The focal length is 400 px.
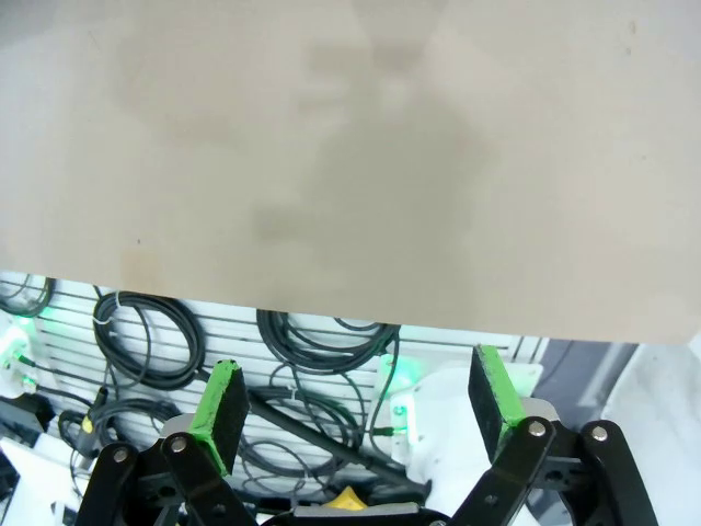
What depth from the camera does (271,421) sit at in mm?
556

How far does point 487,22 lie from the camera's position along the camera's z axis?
22.2 cm

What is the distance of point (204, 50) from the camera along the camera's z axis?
9.28 inches

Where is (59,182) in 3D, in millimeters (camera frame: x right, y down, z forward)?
(-260, -82, 280)

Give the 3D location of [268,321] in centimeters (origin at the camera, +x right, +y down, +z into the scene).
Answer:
(-10.7, 6.1, 50.3)

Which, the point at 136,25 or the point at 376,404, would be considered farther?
the point at 376,404

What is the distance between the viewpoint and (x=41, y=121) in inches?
9.95

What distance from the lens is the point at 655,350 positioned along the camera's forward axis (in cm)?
125.3

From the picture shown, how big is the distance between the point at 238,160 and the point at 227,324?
11.81 inches

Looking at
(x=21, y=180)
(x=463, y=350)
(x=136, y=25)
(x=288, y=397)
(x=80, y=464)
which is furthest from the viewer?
(x=80, y=464)

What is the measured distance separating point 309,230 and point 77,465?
2.790ft

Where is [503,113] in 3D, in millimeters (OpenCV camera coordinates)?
(107, -113, 251)

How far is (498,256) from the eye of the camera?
11.91 inches

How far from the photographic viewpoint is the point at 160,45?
0.761 ft

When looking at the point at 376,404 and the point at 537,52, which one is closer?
the point at 537,52

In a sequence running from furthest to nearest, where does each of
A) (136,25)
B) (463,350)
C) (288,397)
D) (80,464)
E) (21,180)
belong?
(80,464)
(288,397)
(463,350)
(21,180)
(136,25)

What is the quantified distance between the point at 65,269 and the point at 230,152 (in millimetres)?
217

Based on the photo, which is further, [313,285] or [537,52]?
[313,285]

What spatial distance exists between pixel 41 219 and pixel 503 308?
1.436 feet

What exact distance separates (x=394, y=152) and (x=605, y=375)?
175.4cm

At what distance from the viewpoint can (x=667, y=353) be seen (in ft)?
3.858

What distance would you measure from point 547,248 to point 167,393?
23.00 inches

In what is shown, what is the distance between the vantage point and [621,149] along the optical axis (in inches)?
10.01
